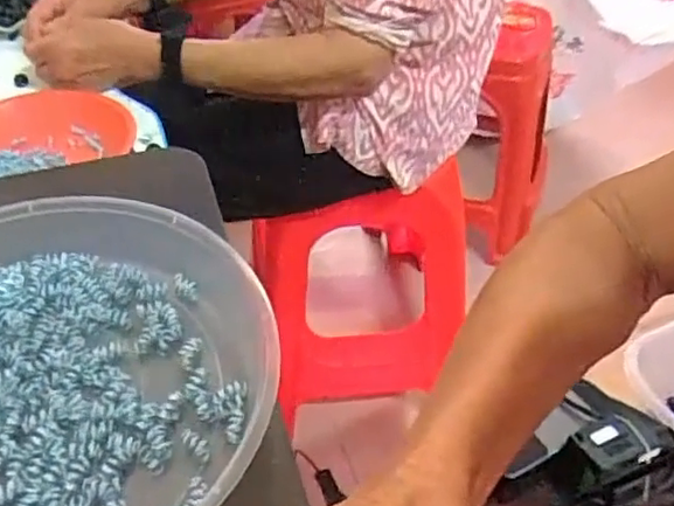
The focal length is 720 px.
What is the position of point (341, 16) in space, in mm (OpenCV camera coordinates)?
(3, -232, 698)

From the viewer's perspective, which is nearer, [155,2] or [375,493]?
[375,493]

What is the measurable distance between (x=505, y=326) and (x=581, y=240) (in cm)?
7.4

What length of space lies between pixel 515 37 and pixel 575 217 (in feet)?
3.472

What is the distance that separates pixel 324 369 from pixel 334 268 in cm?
42.8

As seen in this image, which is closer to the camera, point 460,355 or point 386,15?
point 460,355

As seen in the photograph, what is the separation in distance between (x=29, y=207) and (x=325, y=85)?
0.409 m

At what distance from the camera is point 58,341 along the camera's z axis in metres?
0.361

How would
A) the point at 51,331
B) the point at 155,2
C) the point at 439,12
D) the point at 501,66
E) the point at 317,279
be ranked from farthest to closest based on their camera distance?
the point at 317,279
the point at 501,66
the point at 155,2
the point at 439,12
the point at 51,331

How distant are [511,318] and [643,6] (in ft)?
4.289

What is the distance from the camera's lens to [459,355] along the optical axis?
12.56 inches

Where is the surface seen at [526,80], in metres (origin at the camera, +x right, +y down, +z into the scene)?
(0.334, -0.312, 1.316)

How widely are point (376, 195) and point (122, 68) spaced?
0.379m

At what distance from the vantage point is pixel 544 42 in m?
1.373

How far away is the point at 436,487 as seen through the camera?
248mm

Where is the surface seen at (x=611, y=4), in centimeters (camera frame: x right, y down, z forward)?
(50.9, -46.9, 138.2)

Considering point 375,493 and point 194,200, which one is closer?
point 375,493

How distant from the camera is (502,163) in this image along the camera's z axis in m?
1.423

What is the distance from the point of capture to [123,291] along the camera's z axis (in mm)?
390

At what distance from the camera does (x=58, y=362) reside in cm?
35.1

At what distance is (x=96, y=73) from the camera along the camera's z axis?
2.426 ft

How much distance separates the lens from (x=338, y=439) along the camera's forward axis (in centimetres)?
123.8

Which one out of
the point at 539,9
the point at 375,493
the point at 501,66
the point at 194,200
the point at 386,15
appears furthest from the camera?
the point at 539,9
